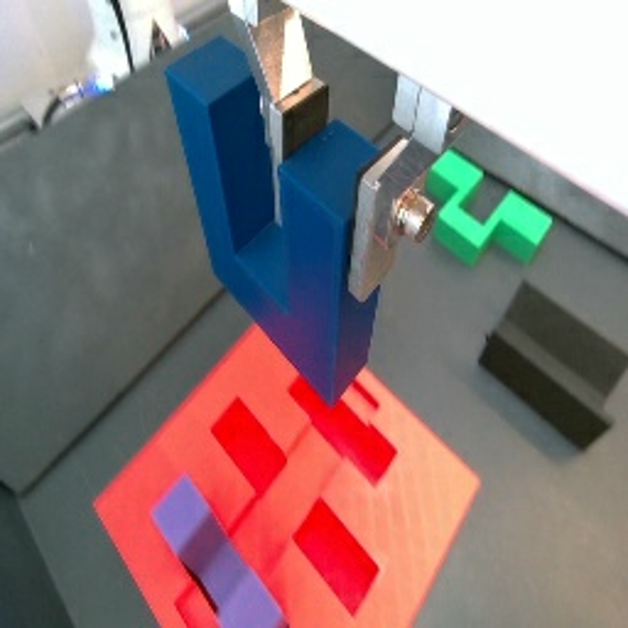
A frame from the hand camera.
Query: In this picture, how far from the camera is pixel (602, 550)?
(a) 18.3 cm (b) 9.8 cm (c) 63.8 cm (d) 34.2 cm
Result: d
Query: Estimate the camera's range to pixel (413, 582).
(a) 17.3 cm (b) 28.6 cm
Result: b
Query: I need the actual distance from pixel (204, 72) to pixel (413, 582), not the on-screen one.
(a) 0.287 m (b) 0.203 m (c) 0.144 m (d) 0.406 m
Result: a
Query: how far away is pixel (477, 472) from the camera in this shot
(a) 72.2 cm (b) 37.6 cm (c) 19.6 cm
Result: b
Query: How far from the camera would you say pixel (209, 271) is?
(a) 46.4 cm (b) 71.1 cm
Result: a
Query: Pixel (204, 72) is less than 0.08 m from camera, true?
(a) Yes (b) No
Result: b
